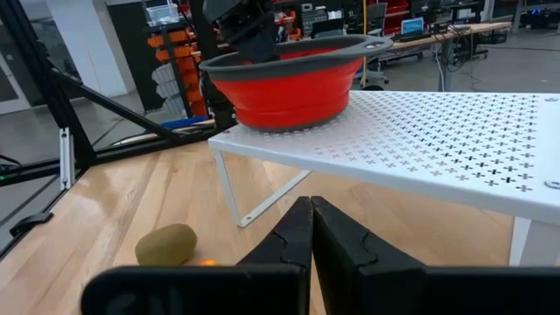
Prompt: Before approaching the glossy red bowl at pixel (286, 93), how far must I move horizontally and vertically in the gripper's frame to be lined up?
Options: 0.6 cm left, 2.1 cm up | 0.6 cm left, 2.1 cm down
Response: 0.6 cm left, 2.1 cm up

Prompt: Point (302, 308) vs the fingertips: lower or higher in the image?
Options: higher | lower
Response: lower

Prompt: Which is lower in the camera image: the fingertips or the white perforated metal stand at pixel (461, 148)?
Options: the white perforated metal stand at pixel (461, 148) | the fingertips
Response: the fingertips

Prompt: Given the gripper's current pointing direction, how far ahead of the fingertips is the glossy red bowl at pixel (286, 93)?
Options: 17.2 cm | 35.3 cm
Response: 17.2 cm

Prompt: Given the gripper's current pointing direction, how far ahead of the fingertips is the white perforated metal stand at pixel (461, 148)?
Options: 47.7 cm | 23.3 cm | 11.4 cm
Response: 11.4 cm

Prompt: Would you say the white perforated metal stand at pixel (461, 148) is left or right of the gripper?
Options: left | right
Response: right

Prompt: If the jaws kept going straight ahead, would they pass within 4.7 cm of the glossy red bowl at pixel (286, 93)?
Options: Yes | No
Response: Yes

